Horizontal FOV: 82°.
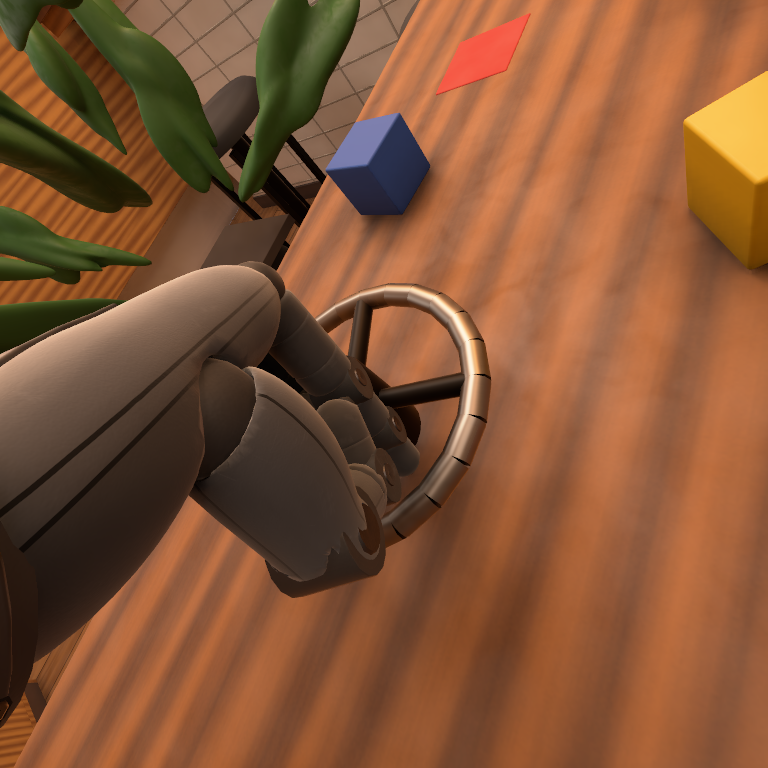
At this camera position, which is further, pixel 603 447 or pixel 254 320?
pixel 603 447

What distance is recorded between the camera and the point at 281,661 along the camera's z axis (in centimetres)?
24.7

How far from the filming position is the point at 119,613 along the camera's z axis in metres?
0.344

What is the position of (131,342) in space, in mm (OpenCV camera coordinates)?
(-42, -7, 73)

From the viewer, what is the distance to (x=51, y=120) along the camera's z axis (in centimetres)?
186.7

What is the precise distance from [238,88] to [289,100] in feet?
1.652

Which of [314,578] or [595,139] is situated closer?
[314,578]

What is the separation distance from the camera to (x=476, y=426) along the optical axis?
16.7 cm

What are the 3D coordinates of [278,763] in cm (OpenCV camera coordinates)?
(-5.3, 19.2, 22.2)

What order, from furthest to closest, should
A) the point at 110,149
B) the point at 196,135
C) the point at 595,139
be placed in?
the point at 110,149, the point at 196,135, the point at 595,139

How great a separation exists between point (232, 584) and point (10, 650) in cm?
27.4

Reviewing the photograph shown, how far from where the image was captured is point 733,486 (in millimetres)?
172

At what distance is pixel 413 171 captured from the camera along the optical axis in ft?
1.207

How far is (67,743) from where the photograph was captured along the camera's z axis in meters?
0.312

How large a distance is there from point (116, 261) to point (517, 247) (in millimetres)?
1321

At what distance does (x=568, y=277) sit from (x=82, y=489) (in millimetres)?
258

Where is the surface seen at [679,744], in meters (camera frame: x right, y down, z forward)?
(0.100, 0.122, 0.149)

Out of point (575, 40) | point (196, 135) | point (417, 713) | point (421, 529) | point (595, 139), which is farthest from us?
point (196, 135)

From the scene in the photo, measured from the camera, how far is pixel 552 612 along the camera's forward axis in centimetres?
18.7

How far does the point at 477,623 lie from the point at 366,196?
1.063 feet

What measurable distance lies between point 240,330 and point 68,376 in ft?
0.130

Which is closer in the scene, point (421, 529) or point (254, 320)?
point (254, 320)

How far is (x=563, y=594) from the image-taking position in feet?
0.614
